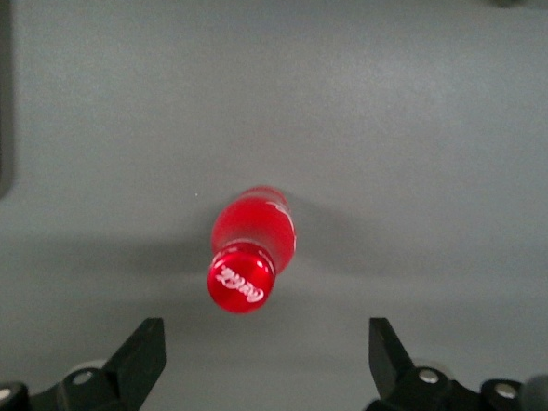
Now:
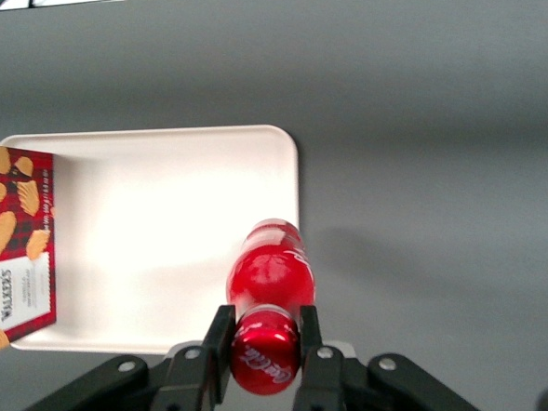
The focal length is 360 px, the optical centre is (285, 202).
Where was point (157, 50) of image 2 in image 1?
out of view
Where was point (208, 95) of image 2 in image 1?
out of view
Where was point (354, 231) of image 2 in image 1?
[79, 43]
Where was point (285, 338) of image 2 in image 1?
moved
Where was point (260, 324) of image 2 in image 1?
moved
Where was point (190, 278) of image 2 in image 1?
out of view
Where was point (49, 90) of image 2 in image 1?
out of view
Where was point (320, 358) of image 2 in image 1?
on the gripper
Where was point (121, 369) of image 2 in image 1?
on the gripper
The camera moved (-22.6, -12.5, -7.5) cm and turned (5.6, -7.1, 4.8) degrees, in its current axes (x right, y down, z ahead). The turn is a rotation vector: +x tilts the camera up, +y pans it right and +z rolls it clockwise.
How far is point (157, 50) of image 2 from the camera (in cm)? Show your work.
In image 1: out of view, so can't triangulate
Depth by eye ≈ 42.9 cm
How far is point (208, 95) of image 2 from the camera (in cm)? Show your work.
In image 1: out of view, so can't triangulate
Depth by eye ≈ 42.4 cm
